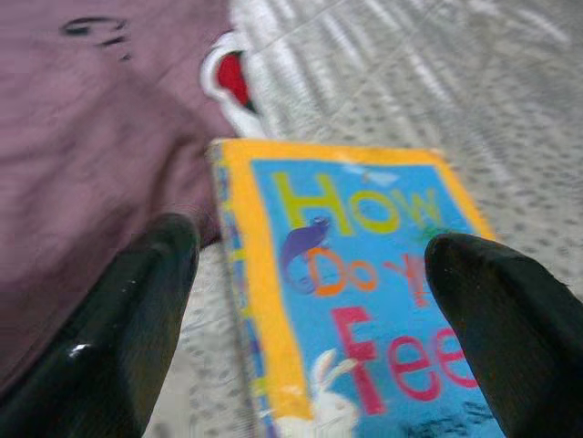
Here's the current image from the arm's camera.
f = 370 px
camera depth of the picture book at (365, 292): 18 cm
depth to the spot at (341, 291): 17 cm
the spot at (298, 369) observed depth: 15 cm
